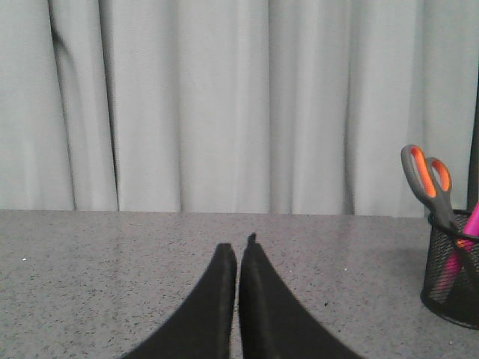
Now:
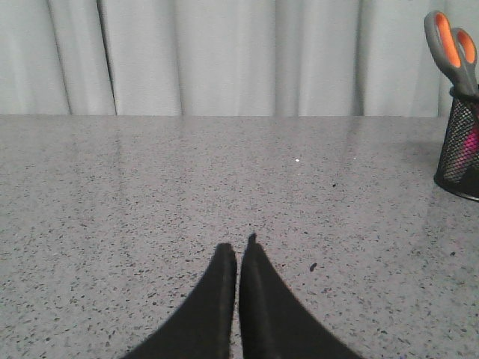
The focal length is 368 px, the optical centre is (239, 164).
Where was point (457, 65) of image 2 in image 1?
[433, 195]
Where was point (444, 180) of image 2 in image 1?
[430, 299]
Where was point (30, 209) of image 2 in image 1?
[32, 330]
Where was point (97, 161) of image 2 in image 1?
[98, 269]
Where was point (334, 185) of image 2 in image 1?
[325, 304]
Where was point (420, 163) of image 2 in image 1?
[407, 276]
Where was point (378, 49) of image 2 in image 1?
[364, 156]
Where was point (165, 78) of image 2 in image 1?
[167, 178]
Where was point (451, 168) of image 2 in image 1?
[436, 287]
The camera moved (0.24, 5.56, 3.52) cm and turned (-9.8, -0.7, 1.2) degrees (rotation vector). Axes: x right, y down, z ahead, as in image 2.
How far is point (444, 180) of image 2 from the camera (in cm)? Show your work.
Match in image 1: (430, 299)
Lens distortion: small
Corrected for the turn = (430, 299) rotated by (9.8, 0.7, -1.2) degrees = (429, 228)
Shift in y = 228 - 180 = 48 px
Pixels from centre = 228 - 164 = 64 px
Depth = (focal length * move down - pixels from centre * move ahead) / shift = (368 * 5.56 - 64 * 3.52) / 48 = (2046.08 - 225.28) / 48 = 1820.8 / 48 = 37.9 cm
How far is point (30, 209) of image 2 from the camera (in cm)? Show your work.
Match in image 1: (32, 330)
Lens distortion: small
Corrected for the turn = (32, 330) rotated by (9.8, 0.7, -1.2) degrees = (53, 262)
Shift in y = 262 - 209 = 53 px
Pixels from centre = 262 - 164 = 98 px
Depth = (focal length * move down - pixels from centre * move ahead) / shift = (368 * 5.56 - 98 * 3.52) / 53 = (2046.08 - 344.96) / 53 = 1701.12 / 53 = 32.1 cm
